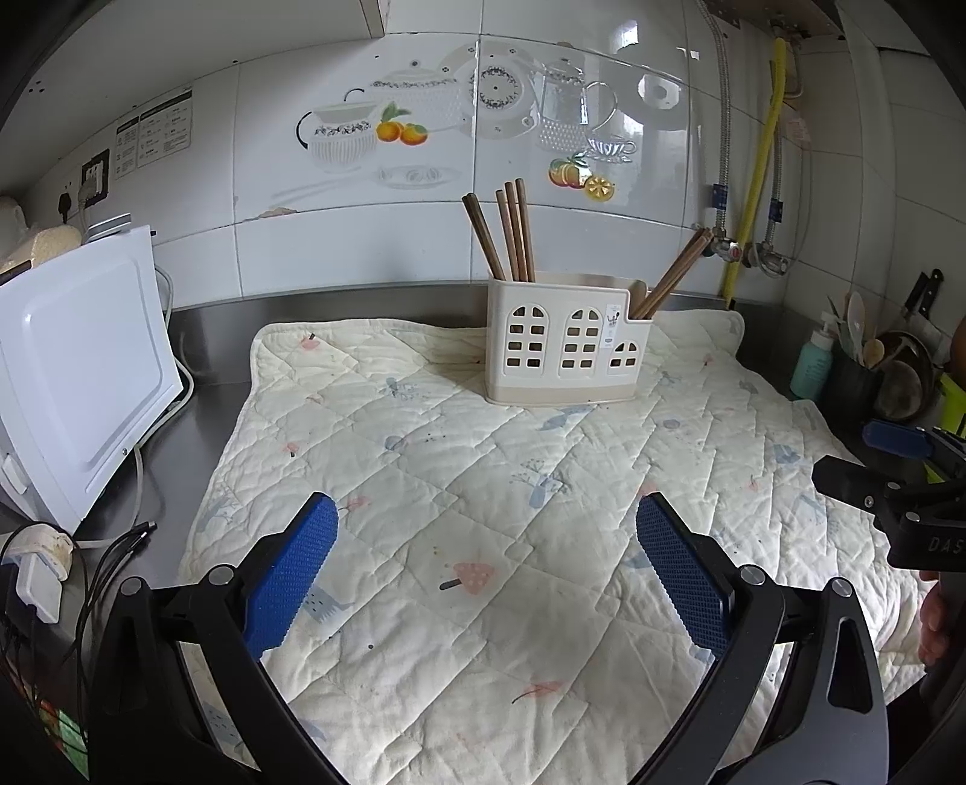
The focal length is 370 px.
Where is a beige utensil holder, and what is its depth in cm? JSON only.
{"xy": [561, 336], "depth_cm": 39.0}
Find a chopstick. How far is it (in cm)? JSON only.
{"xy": [471, 203], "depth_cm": 31.1}
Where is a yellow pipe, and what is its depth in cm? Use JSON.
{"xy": [756, 183], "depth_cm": 41.6}
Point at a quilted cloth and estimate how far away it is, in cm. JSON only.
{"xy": [488, 625], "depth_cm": 19.5}
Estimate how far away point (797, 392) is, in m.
0.491
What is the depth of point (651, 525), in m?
0.100
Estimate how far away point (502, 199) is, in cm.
29.8
